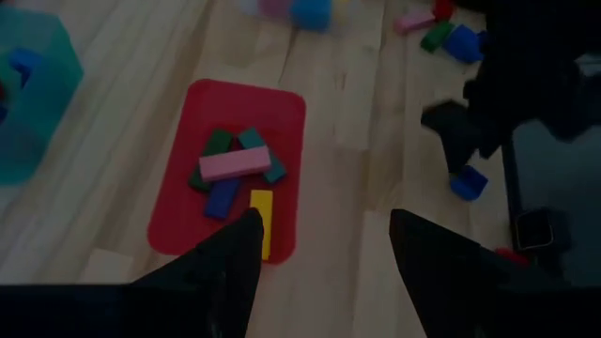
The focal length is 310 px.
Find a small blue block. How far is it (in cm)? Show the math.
Pixel: (468, 183)
Edge pixels: (459, 196), (477, 171)
Size in the image = √((477 - 459)² + (196 - 171)²) = 31 px
Physical size ≈ 3.9 cm
Distance = focal length · physical size / size in the image = 310 · 3.9 / 31 = 39.0 cm
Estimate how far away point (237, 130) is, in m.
0.37
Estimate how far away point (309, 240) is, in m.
0.34
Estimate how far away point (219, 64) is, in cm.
42.0
